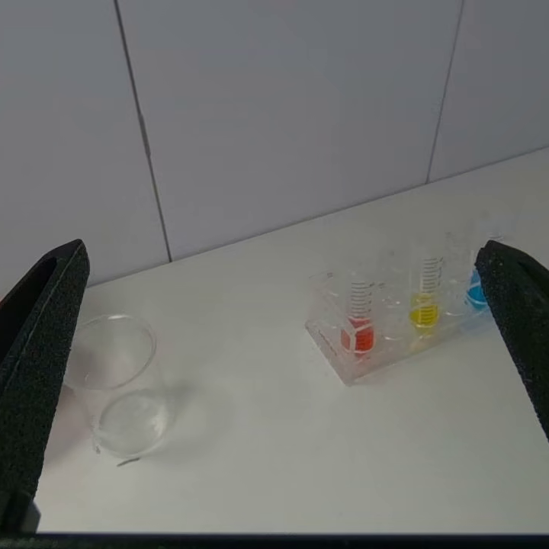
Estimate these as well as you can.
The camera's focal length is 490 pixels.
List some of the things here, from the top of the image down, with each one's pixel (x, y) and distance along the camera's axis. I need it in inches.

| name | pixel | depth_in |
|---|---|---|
| test tube | [499, 226] | 25.5 |
| test tube | [425, 274] | 17.9 |
| test tube | [359, 300] | 17.3 |
| clear test tube rack | [355, 351] | 18.2 |
| clear glass beaker | [113, 373] | 18.4 |

